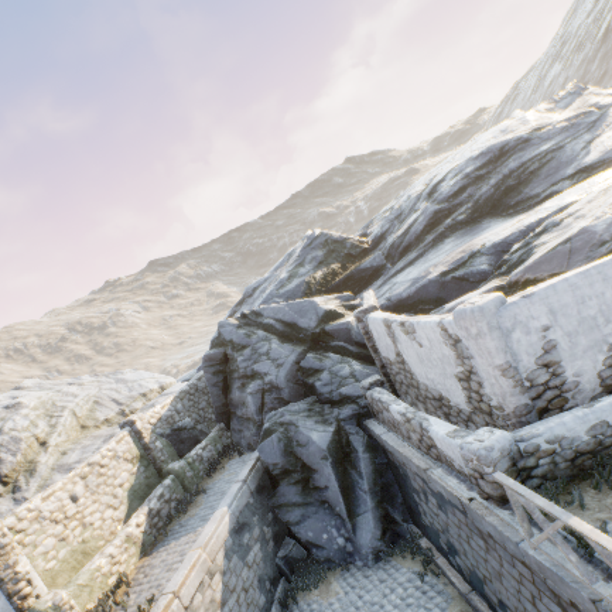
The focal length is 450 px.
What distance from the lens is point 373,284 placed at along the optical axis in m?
22.0

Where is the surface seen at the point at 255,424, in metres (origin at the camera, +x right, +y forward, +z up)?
(-1.87, 16.01, -4.38)

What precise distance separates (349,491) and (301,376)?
4.21m

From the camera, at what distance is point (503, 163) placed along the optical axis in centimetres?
2175

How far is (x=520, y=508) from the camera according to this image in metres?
6.21

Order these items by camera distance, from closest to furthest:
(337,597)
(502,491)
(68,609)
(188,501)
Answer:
1. (502,491)
2. (68,609)
3. (337,597)
4. (188,501)

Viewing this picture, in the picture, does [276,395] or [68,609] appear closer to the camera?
[68,609]

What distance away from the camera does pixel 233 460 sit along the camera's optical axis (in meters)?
16.1

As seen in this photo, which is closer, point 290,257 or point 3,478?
point 3,478

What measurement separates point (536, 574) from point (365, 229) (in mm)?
24389

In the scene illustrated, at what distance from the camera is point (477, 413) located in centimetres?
910

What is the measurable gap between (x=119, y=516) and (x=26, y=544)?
9.88 feet

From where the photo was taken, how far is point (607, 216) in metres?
11.3

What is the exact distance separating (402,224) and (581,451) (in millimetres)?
18249

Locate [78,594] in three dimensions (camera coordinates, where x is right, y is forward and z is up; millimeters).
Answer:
(-5320, 9623, -6734)

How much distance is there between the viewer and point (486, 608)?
8.90 m

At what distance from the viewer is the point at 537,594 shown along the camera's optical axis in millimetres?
6855

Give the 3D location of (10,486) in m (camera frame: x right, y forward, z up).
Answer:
(-10.77, 15.39, -6.60)

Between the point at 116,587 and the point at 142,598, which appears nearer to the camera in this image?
the point at 142,598

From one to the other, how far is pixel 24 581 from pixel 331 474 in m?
8.24

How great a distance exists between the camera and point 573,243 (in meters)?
11.3

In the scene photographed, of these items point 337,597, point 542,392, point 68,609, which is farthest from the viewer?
point 337,597

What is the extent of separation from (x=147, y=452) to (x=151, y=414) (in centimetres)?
162
